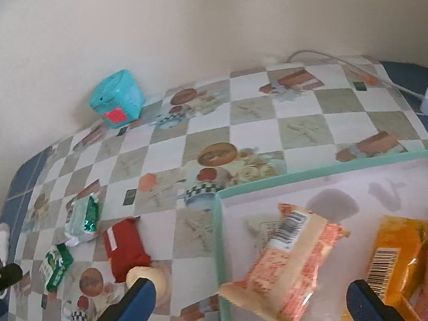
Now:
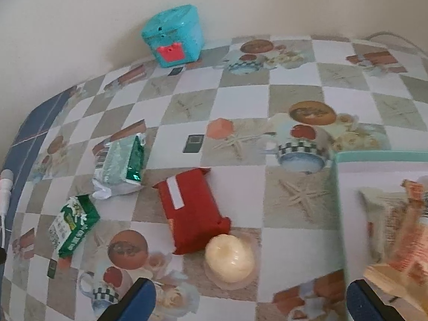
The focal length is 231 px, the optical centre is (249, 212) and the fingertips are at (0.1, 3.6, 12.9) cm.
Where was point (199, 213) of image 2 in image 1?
[125, 252]
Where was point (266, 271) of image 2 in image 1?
[175, 292]
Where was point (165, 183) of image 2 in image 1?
[106, 232]
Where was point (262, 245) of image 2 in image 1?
[173, 272]
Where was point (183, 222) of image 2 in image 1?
[117, 260]
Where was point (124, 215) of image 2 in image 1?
[88, 257]
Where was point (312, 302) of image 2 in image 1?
[210, 315]
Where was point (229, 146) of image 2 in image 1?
[153, 196]
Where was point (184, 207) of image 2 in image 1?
[117, 248]
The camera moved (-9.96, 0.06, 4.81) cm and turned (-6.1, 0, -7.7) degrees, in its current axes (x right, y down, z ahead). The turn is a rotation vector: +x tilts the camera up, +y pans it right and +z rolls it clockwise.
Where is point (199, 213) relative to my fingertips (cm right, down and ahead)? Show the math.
Match in image 1: (125, 252)
Lens distortion: too large to triangulate
Depth ≈ 18.0 cm
Right of the camera = (x - centre x) * depth / focal length = (199 - 249) * 18.0 / 231 = -3.9 cm
Down from the camera = (y - centre y) * depth / focal length = (213 - 212) * 18.0 / 231 = 0.1 cm
From the fingertips = (right, down, depth) - fingertips = (-3.9, 0.1, 18.0) - (0.1, 3.6, 12.9) = (-4.0, -3.5, 5.1) cm
Between the fingers? no
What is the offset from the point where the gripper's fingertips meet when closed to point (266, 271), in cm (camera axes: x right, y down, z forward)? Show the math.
Match in image 1: (175, 292)
Lens distortion: too large to triangulate
Depth ≈ 18.1 cm
Right of the camera = (x - centre x) * depth / focal length = (266 - 249) * 18.1 / 231 = 1.3 cm
Down from the camera = (y - centre y) * depth / focal length = (271 - 212) * 18.1 / 231 = 4.6 cm
From the fingertips = (right, down, depth) - fingertips = (1.3, 4.6, 18.1) - (0.1, 3.6, 12.9) = (1.2, 1.0, 5.2) cm
Between the fingers? no
